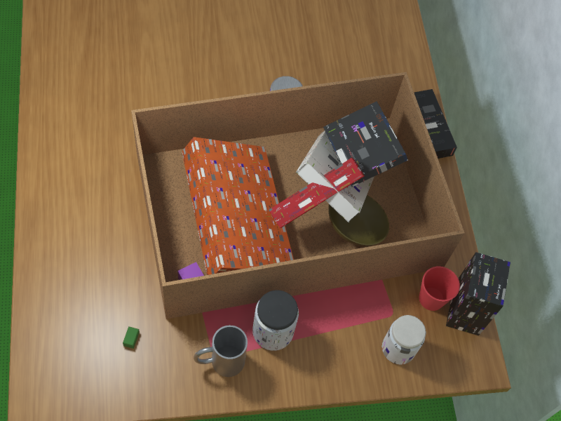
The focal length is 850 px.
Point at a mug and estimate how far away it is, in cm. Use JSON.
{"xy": [226, 346], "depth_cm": 170.8}
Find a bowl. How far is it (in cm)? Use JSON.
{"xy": [362, 224], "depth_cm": 184.5}
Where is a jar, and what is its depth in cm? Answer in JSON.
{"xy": [404, 339], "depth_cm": 163.7}
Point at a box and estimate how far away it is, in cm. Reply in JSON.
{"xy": [234, 205], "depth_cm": 174.6}
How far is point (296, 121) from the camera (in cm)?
192.7
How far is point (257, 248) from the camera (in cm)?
171.9
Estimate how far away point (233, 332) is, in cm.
164.1
